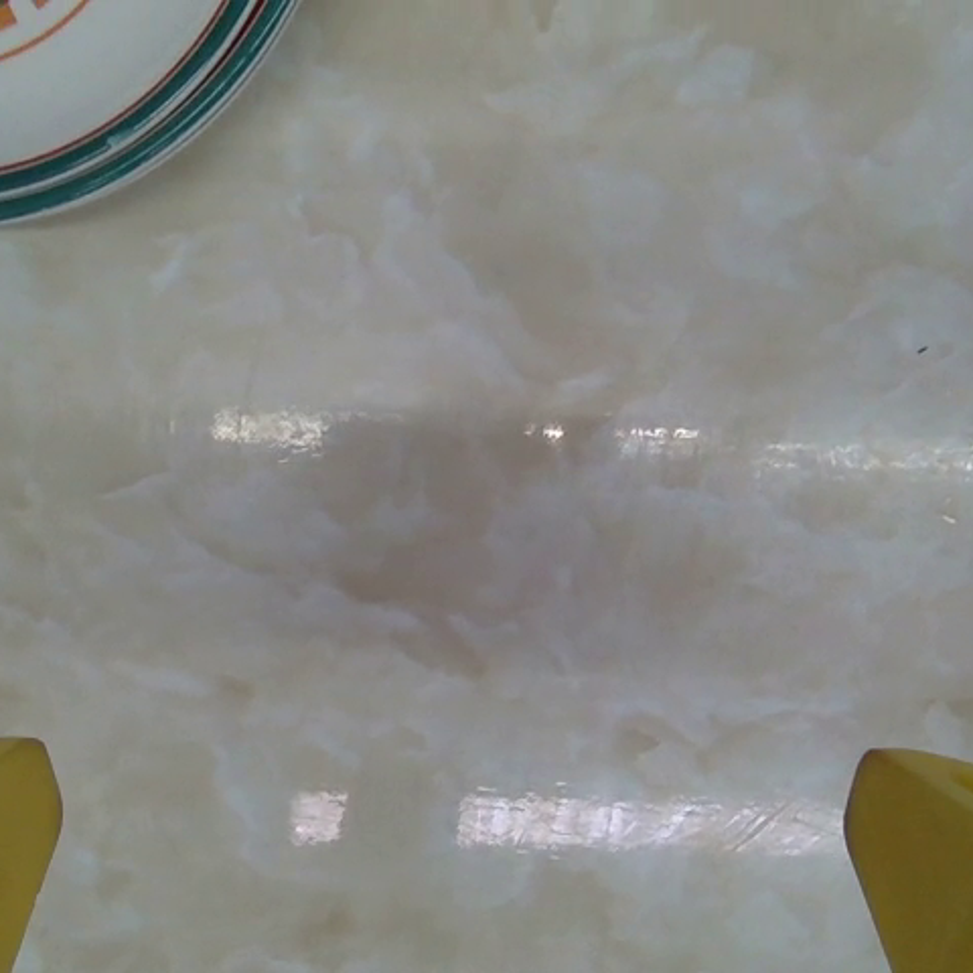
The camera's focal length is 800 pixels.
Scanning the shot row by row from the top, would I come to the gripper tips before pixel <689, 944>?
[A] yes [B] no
A

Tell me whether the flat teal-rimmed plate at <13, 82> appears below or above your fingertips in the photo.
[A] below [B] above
B

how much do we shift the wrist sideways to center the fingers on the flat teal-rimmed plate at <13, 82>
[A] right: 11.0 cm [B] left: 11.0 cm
B

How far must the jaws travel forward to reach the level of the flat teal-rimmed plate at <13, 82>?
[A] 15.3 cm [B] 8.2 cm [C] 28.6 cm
A

